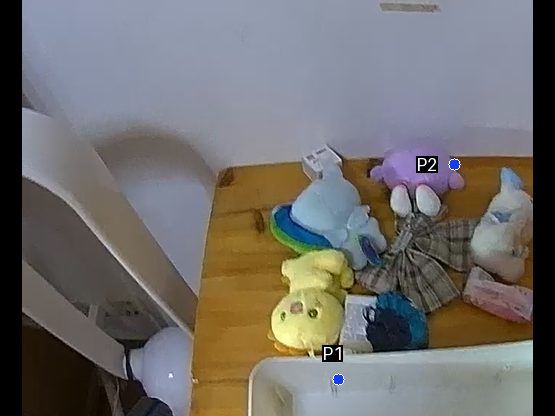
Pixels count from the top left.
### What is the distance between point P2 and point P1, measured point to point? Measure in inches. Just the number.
11.4

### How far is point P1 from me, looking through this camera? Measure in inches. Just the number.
14.9

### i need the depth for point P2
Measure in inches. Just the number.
20.0

